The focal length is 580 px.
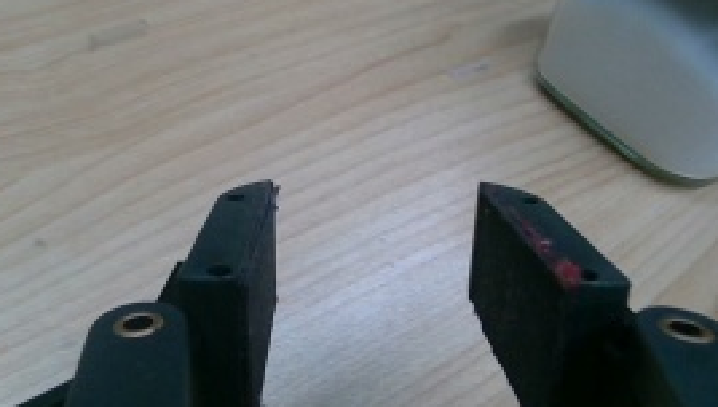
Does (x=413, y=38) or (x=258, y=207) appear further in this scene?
(x=413, y=38)

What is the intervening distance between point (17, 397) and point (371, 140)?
0.115 meters

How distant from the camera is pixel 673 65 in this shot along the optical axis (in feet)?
0.537

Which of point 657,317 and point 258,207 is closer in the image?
point 657,317

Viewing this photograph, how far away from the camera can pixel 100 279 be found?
136 millimetres

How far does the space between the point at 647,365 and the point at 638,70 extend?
12.7cm

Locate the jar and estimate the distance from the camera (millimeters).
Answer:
(700, 38), 157 millimeters

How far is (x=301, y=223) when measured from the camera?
15.5 centimetres

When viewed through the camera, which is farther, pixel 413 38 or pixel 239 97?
pixel 413 38

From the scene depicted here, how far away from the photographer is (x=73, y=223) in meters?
0.146

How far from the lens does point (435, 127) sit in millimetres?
187

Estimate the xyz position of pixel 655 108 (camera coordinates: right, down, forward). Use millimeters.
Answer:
(85, -27, 173)

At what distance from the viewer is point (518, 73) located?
211 mm

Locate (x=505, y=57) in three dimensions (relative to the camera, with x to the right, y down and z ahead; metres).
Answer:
(0.053, -0.054, 0.217)

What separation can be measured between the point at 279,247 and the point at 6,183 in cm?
7.8

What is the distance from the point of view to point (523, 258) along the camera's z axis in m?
0.082

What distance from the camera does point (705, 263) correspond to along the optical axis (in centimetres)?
16.2

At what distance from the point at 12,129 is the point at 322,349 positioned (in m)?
0.115
